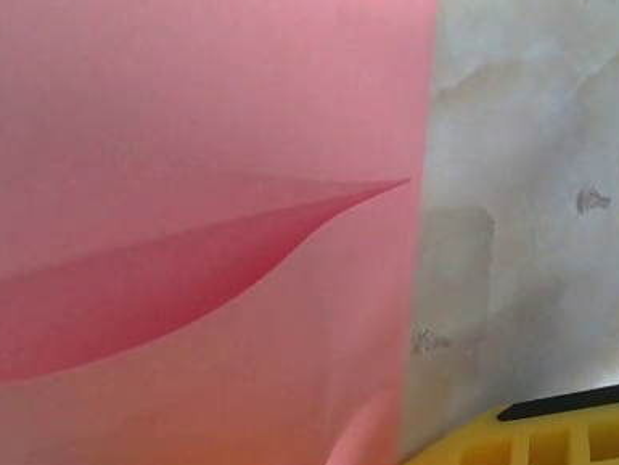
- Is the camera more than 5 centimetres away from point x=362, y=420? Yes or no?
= yes
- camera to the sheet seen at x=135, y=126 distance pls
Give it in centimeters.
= 7.3
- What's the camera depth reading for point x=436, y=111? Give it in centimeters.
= 10.1
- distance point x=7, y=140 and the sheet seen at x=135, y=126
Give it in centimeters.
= 1.3
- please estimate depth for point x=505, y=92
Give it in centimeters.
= 11.0
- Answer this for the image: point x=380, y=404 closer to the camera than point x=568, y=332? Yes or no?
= yes
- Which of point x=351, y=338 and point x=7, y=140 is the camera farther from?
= point x=351, y=338
